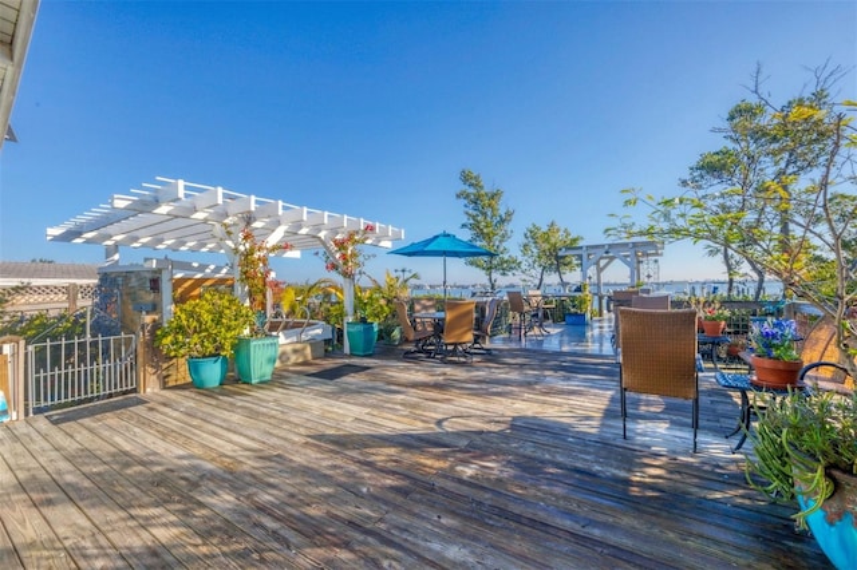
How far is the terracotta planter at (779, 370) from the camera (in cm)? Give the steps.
Endpoints: (750, 362), (801, 368)
True size ≈ 36.8 cm
Size in pixels = √((801 − 750)² + (368 − 362)²) = 51 px
Focal length ≈ 350 px
Distance from the camera = focal length × true size / size in pixels = 350 × 36.8 / 51 = 252.5 cm
